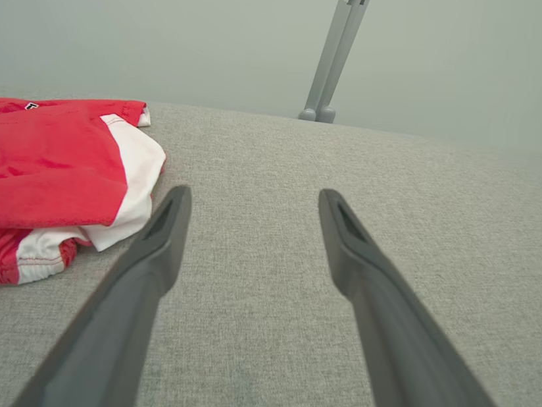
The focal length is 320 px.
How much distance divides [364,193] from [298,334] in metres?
0.155

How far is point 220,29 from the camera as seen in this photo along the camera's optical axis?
569 millimetres

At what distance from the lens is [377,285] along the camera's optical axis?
7.3 centimetres

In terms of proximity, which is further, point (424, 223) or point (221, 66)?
point (221, 66)

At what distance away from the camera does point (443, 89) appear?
76.4 cm

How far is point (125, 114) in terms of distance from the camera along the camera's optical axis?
28.8 centimetres

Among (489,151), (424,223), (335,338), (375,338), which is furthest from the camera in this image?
(489,151)

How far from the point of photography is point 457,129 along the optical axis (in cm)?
85.6

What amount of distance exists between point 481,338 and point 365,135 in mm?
266

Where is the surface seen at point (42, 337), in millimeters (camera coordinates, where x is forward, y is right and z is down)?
(156, -116, 69)

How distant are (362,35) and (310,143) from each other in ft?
1.380

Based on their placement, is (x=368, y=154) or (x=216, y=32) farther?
(x=216, y=32)

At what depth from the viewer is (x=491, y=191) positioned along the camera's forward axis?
0.363 metres

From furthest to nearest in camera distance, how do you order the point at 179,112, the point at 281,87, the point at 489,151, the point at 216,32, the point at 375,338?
the point at 281,87, the point at 216,32, the point at 489,151, the point at 179,112, the point at 375,338

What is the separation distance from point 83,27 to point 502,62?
0.887 meters

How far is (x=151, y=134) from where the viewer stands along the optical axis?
301 millimetres

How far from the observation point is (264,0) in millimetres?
552

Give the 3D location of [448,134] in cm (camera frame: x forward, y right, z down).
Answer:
(86.3, 46.3, -18.1)

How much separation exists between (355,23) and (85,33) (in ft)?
1.671

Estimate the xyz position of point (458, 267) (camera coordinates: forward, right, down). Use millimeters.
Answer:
(261, 143, 48)

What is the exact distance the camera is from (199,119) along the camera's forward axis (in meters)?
0.349

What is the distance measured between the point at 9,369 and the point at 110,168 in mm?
130
